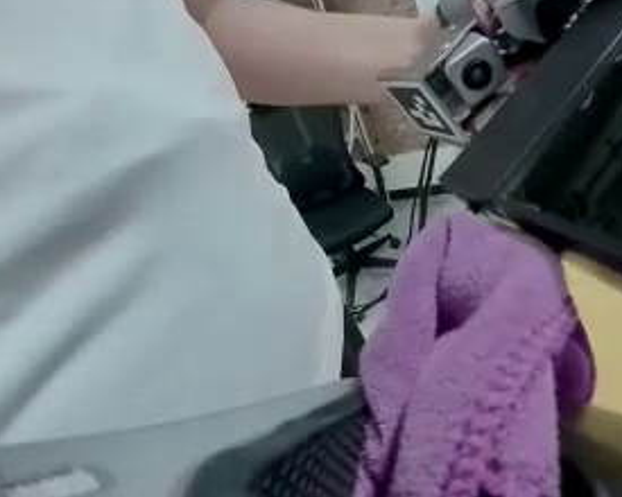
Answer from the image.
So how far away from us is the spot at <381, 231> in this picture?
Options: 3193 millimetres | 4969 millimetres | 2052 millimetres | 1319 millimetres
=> 2052 millimetres
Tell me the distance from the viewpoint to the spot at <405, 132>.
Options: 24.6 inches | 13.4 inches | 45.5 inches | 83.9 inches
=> 83.9 inches
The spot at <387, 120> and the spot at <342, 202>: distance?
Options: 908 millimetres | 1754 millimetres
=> 908 millimetres
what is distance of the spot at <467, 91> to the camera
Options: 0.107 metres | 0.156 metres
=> 0.156 metres
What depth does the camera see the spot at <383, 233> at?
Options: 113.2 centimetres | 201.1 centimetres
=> 201.1 centimetres
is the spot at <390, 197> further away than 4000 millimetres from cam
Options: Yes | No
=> No
